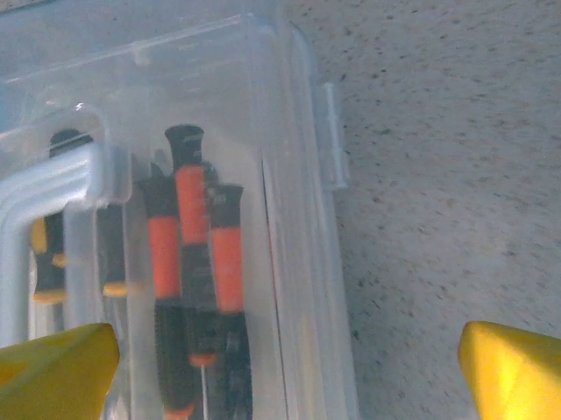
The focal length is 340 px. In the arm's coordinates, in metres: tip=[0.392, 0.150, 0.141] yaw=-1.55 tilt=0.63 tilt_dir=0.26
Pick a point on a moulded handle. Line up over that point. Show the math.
Moulded handle: pixel (44, 187)
Going straight down, the gripper lands at: (320, 298)
Gap right in the image ~ -0.087 m
Gap up in the image ~ 0.049 m
Image right, in the arm's axes = (cos(yaw), sin(yaw)) = (cos(-1.55), sin(-1.55)) = (0.021, -1.000)
Image up, in the arm's axes = (-sin(yaw), cos(yaw)) = (1.000, 0.021)
Move = gap right * image right + gap up * image up = -0.087 * (0.021, -1.000) + 0.049 * (1.000, 0.021) = (0.047, 0.088) m
Target = tip + move = (0.392, 0.150) + (0.047, 0.088) = (0.439, 0.238) m
Length of the move = sqrt(0.047**2 + 0.088**2) = 0.100 m
Already lined up (within 0.02 m)? 0.100 >= 0.02, so no
